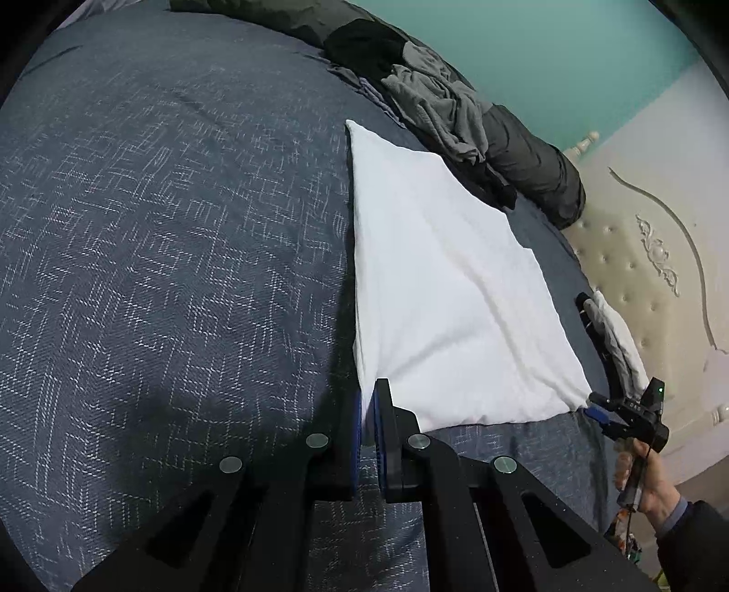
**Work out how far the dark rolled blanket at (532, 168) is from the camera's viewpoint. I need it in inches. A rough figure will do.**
about 33 inches

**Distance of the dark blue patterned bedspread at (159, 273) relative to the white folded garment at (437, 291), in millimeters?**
about 185 millimeters

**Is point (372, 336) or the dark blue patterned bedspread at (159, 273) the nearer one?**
the dark blue patterned bedspread at (159, 273)

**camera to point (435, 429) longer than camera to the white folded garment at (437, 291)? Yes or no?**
no

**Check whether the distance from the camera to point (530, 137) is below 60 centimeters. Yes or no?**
no

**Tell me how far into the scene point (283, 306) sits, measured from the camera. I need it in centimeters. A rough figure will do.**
about 14 centimeters

